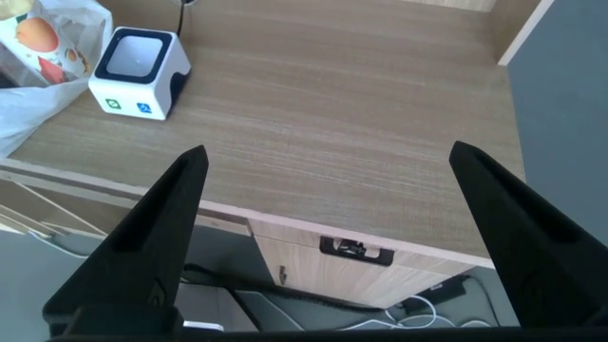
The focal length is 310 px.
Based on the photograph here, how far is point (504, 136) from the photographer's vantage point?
464 millimetres

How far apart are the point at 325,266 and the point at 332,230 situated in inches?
9.59

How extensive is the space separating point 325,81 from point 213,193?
0.25 m

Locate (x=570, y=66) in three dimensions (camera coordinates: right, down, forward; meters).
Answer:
(1.315, -0.503, 1.523)

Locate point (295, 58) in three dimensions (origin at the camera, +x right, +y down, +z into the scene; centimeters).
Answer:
(-1.3, -18.6, 52.3)

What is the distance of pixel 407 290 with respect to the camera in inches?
26.01

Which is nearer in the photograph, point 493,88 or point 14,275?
point 493,88

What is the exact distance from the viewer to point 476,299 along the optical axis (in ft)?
3.35

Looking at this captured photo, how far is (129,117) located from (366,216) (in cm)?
36.3

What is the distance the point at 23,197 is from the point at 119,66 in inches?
31.40

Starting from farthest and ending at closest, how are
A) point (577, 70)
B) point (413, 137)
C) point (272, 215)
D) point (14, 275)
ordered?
point (577, 70) > point (14, 275) > point (413, 137) > point (272, 215)

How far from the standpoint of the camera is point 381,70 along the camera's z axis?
0.52 meters

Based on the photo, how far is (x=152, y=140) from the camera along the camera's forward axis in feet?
1.42

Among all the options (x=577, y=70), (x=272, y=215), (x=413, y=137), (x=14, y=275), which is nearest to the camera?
(x=272, y=215)

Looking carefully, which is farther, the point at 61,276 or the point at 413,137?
the point at 61,276

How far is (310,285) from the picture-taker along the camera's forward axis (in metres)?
0.81

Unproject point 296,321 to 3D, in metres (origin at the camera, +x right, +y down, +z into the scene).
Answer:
(-0.022, 0.494, 1.001)

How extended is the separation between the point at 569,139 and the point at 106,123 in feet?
5.60

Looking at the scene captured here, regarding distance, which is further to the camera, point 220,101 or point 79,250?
point 79,250

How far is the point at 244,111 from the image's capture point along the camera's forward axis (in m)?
0.46

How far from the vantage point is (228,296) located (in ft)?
3.30

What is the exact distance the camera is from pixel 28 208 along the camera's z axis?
943mm

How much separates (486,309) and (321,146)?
942mm
